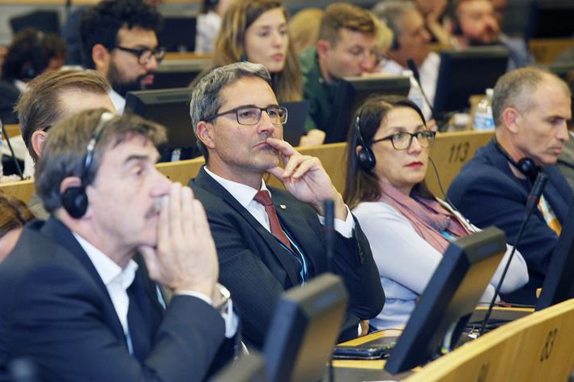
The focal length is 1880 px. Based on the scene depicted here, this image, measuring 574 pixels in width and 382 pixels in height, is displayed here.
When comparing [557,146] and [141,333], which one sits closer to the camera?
[141,333]

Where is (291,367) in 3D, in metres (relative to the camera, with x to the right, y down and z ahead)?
(0.01, 0.26, 2.74)

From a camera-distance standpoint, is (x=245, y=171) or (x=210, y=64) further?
(x=210, y=64)

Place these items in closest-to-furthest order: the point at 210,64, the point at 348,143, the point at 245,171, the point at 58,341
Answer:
the point at 58,341 < the point at 245,171 < the point at 348,143 < the point at 210,64

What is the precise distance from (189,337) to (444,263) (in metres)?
0.49

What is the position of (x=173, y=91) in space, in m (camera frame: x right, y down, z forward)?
(-0.37, -0.32, 6.14)

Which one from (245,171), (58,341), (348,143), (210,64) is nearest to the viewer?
(58,341)

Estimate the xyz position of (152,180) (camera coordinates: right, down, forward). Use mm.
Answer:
(-257, -21, 3588)

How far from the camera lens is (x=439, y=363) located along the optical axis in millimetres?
3115

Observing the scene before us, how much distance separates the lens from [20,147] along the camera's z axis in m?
6.90

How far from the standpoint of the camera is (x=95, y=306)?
3446 millimetres

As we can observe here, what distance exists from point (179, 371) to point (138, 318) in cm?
31

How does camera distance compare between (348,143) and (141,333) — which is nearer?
(141,333)

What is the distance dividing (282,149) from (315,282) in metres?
2.35

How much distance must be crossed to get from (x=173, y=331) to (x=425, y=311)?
0.47 metres

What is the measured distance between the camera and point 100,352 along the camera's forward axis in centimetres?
328

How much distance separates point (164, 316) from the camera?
3598 mm

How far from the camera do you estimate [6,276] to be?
331 cm

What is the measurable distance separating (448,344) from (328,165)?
294 cm

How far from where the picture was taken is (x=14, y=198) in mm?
4250

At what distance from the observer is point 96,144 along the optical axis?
11.4 feet

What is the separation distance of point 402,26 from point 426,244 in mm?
5729

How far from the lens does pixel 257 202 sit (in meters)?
5.18
